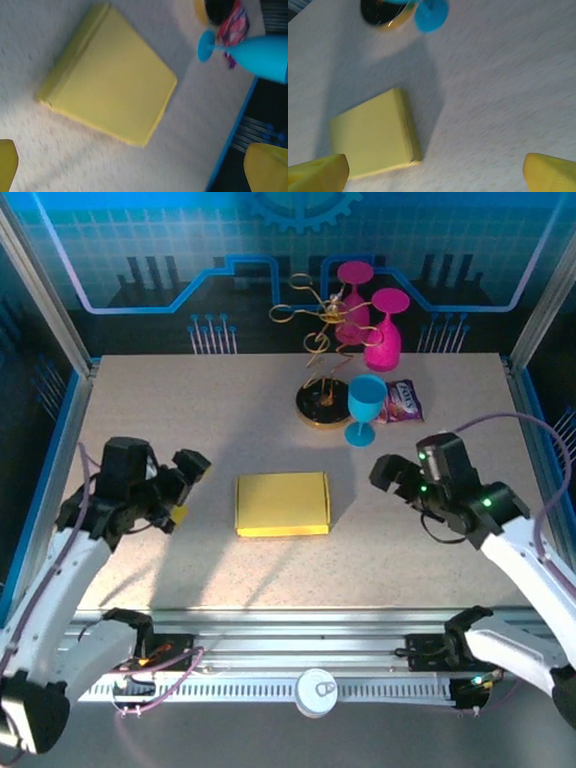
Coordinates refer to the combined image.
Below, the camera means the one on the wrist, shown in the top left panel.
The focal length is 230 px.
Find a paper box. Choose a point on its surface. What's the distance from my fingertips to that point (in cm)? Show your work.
Where the fingertips would meet: pixel (130, 154), depth: about 9.3 cm
Paper box: pixel (110, 79), depth: about 29.1 cm
Ahead = object depth - fingertip depth = 29.1 - 9.3 = 19.8 cm
Right of the fingertips: about -2.2 cm
Down from the fingertips: about -2.2 cm
Straight-line distance = sqrt(ahead^2 + right^2 + down^2) = sqrt(19.8^2 + (-2.2)^2 + (-2.2)^2) = 20.0 cm
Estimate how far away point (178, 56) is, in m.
0.45
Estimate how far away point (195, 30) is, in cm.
47.0
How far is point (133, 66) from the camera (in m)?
0.32
